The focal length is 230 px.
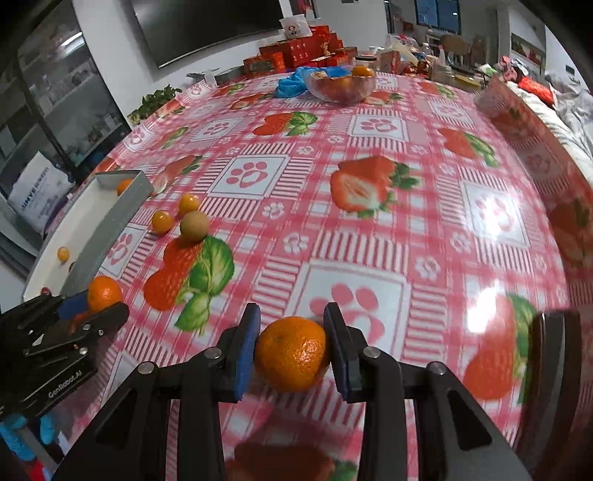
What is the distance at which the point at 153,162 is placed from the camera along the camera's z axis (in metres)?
0.322

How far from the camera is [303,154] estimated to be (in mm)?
232

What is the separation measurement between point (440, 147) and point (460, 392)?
262mm

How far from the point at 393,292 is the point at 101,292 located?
228 mm

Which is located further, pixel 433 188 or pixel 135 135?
pixel 135 135

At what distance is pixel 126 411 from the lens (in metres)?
0.044

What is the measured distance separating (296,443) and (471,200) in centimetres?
23.5

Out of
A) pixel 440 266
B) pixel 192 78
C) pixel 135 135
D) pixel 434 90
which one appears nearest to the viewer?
pixel 440 266

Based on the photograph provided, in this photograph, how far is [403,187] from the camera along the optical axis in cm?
18.0

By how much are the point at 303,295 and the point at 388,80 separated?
49.4 cm

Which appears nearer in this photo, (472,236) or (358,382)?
(358,382)

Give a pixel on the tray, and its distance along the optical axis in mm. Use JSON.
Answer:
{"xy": [111, 218], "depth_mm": 211}

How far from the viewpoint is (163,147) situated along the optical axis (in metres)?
0.352

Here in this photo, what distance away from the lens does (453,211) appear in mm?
156

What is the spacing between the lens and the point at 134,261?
0.648 ft

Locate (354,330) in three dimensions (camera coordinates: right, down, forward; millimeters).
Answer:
(27, 33, 91)

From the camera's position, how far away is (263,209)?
0.195 m

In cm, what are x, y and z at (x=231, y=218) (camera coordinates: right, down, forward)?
(-5.3, -3.1, 19.8)
